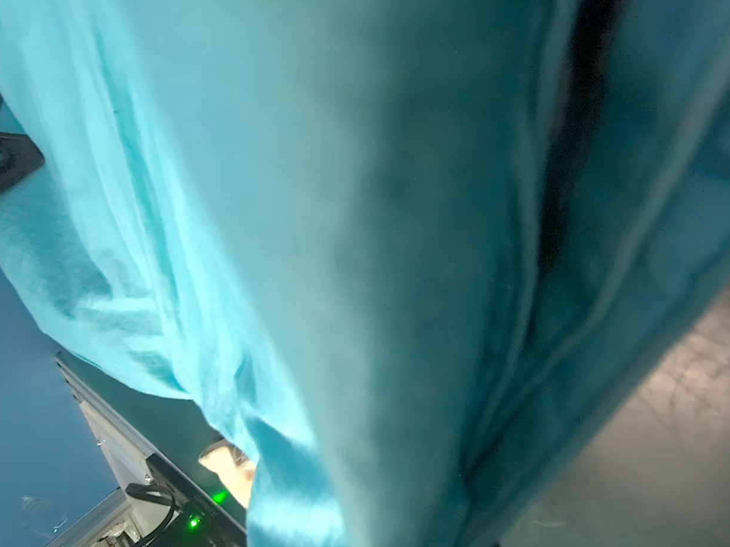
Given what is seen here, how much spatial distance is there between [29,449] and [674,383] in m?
0.751

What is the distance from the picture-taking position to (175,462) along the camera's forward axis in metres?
0.424

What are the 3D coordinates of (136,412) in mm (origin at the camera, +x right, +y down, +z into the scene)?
(-240, 139, 454)

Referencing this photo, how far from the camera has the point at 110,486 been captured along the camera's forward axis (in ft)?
2.311

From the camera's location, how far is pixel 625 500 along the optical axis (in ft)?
0.373

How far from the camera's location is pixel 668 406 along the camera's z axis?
9.5 centimetres

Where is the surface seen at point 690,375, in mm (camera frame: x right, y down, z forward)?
(80, 23, 89)

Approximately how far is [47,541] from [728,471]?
0.866 m

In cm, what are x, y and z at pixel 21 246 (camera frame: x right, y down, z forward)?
(-19.2, -1.4, 24.8)

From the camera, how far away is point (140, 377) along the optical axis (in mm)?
240

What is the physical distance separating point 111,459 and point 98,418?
121 millimetres

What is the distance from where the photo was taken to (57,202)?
238 mm

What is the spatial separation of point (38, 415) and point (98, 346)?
45.3 centimetres

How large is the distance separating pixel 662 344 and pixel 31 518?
0.827 meters

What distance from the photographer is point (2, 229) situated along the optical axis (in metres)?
0.246

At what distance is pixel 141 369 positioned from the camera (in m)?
0.235

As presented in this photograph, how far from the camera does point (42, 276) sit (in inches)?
9.87

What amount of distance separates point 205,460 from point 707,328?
1.108 feet
